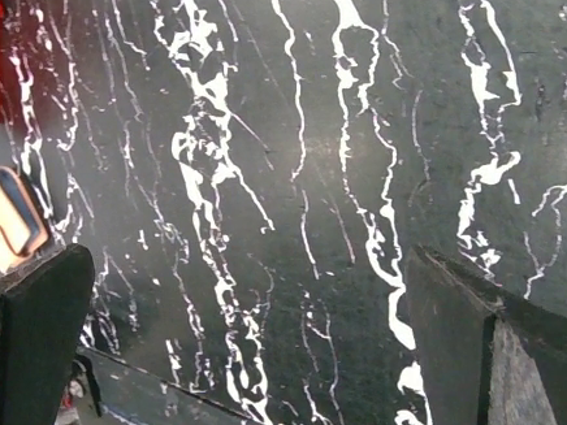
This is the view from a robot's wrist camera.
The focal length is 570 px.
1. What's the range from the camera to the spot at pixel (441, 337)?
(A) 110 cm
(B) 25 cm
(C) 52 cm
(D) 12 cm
D
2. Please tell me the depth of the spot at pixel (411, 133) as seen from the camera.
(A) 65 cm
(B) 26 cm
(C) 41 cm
B
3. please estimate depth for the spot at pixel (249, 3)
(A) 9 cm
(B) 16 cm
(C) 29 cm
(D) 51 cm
C
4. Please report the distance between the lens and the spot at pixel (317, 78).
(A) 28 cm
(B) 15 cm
A
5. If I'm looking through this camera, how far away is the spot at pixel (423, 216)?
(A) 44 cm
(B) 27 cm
B
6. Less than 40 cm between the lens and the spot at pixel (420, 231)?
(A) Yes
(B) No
A
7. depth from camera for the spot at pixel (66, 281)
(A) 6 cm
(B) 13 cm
B
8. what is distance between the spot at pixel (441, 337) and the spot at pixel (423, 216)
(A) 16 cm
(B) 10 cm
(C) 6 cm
A
